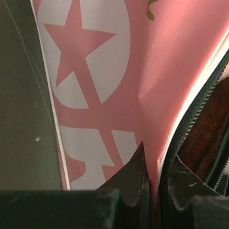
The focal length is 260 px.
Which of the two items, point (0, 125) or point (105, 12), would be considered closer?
point (105, 12)

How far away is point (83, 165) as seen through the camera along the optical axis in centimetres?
20.8

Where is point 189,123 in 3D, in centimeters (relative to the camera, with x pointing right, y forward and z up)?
(2.7, 8.8, -0.3)

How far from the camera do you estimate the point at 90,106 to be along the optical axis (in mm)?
188

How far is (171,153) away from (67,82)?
132 mm

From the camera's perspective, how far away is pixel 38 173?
0.261m

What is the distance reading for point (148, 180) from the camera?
0.089 meters

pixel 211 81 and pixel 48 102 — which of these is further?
pixel 48 102

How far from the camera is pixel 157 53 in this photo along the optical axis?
0.316 ft

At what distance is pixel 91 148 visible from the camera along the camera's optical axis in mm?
195

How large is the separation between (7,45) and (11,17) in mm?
25

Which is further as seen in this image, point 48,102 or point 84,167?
point 48,102

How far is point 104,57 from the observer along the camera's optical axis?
17.1 cm

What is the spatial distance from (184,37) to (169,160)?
0.148 ft

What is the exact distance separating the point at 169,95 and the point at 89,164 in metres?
0.125

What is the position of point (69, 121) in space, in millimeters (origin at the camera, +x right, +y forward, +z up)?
(-34, 210, -5)

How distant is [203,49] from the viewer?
0.282ft
